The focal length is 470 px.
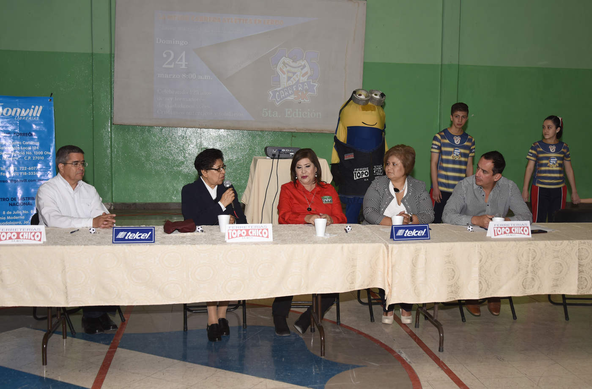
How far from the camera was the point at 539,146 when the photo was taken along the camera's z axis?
4.58 metres

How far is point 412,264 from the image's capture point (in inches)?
89.5

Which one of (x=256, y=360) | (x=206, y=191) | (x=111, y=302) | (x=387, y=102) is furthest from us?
(x=387, y=102)

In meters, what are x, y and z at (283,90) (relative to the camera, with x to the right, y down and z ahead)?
(-0.17, -1.42, 6.37)

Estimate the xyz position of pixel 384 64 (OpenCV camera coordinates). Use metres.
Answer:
(1.24, -1.82, 6.52)

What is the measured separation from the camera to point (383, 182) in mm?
3307

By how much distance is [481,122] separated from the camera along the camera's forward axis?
264 inches

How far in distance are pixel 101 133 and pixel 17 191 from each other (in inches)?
64.7

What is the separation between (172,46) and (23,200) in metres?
2.64

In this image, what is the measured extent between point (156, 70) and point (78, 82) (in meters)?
1.03

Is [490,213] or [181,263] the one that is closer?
[181,263]

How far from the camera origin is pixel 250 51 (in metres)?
6.24

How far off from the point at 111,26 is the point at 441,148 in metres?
4.47

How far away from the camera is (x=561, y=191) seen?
15.0ft

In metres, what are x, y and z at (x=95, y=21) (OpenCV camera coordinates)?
(-2.58, -2.23, 6.00)

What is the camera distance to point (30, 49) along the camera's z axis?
234 inches

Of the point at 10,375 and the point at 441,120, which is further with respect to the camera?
the point at 441,120

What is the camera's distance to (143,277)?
2.13 m

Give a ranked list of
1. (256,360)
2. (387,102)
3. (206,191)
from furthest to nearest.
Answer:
(387,102) > (206,191) > (256,360)

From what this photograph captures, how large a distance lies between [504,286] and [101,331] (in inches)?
93.3

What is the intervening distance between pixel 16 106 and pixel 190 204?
113 inches

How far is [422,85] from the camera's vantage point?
6617mm

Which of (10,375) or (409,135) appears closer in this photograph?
(10,375)
